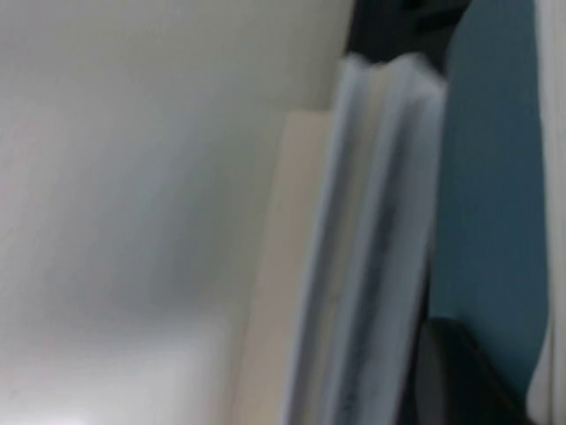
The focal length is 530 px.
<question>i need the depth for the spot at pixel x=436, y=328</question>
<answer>approx. 10.4 cm</answer>
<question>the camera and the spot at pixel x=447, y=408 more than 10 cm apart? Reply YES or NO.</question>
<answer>NO</answer>
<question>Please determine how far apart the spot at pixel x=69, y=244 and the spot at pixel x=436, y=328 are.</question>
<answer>approx. 12.7 cm</answer>
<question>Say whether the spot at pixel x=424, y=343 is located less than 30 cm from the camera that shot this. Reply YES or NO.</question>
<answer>YES</answer>
